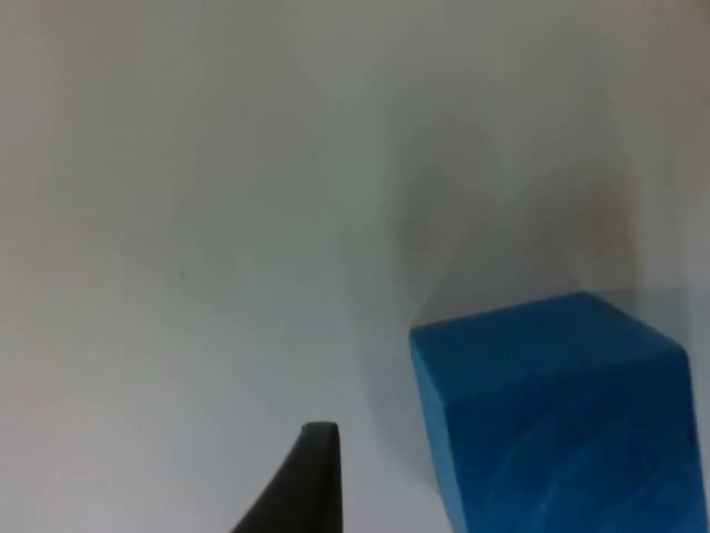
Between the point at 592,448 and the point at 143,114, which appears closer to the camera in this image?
the point at 592,448

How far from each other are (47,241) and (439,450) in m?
0.109

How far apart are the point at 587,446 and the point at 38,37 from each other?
15.4cm

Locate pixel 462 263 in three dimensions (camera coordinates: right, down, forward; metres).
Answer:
(0.027, -0.004, 0.177)

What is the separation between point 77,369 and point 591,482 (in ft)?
0.418

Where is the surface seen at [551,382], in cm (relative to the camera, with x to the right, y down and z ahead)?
(3.7, 2.0, 13.2)

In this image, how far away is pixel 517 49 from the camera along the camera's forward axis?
0.169m

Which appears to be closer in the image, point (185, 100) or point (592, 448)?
point (592, 448)

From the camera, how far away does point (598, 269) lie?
17.9 centimetres

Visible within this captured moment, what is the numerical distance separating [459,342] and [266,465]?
6.5cm

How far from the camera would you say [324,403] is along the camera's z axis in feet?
0.599

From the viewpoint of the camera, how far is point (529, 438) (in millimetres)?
134

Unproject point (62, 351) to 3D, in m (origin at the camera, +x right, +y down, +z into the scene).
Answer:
(-0.076, 0.019, 0.177)

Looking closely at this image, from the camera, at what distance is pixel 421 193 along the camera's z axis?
0.570 feet

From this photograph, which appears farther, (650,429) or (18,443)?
(18,443)

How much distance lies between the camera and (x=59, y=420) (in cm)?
18.0

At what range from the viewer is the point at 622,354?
135 mm

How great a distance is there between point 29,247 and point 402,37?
0.348ft

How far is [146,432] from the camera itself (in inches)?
7.15

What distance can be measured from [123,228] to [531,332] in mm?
103

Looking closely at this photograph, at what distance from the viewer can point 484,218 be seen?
17.6 cm
